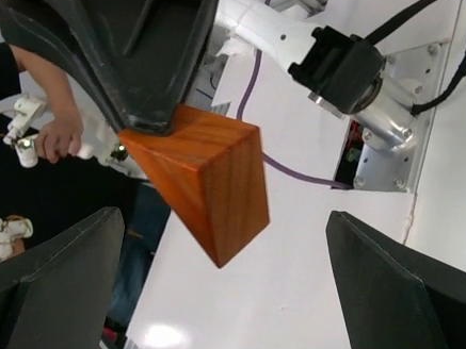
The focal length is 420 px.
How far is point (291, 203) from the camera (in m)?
0.641
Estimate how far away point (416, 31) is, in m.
0.571
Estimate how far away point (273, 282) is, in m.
0.605
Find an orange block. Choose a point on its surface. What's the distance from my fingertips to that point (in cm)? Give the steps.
Where the fingertips would meet: pixel (221, 220), depth: about 14.9 cm
Orange block: pixel (206, 169), depth: about 12.2 cm
Forward = object depth - fingertip depth = 12.2 - 14.9 = -2.7 cm
Right of the fingertips: about -0.4 cm
Down from the fingertips: about -1.9 cm
Distance = sqrt(forward^2 + right^2 + down^2) = sqrt((-2.7)^2 + (-0.4)^2 + (-1.9)^2) = 3.3 cm
